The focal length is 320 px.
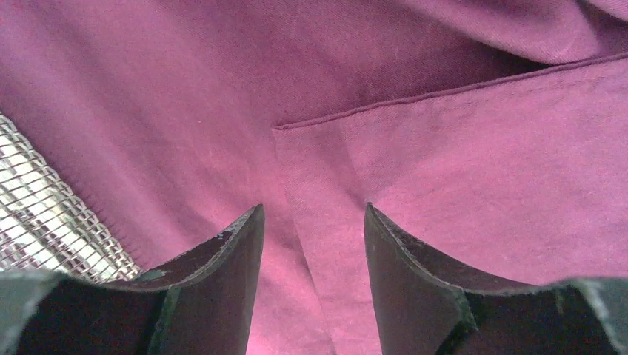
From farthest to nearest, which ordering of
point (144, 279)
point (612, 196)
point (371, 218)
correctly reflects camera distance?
point (612, 196) → point (371, 218) → point (144, 279)

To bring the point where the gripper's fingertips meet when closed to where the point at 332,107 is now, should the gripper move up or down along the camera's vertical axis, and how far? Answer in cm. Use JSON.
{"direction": "up", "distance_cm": 5.0}

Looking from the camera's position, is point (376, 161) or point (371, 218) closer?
point (371, 218)

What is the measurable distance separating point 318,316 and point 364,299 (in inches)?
1.22

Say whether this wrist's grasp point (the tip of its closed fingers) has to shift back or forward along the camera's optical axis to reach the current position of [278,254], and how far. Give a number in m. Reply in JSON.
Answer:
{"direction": "forward", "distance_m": 0.031}

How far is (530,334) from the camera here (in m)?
0.041

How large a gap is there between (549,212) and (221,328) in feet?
0.544

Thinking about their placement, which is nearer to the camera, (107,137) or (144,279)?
(144,279)

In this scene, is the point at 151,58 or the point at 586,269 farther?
the point at 586,269

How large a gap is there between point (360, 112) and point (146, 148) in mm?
109

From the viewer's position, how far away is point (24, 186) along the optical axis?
0.164 meters

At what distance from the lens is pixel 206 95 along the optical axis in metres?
0.150

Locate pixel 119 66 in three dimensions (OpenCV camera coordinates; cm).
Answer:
(-9.2, -5.2, 14.8)

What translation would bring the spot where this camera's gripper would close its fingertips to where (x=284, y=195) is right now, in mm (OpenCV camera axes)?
(-15, -8, 18)

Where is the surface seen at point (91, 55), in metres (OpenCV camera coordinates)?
(-0.105, -0.057, 0.147)

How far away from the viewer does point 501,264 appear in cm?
17.5

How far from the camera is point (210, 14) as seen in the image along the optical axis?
13.6 cm

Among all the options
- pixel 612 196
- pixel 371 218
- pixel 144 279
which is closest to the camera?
pixel 144 279

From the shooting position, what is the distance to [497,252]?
0.173m

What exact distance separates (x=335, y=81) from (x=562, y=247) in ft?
0.489

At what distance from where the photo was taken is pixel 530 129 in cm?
14.8

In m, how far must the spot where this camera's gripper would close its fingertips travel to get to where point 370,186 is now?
0.034

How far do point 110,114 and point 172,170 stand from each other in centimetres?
4.0

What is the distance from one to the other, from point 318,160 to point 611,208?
0.150 m

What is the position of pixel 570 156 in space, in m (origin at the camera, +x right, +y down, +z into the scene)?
(0.122, -0.010, 0.151)

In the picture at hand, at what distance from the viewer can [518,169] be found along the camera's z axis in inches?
6.10

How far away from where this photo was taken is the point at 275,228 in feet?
0.574
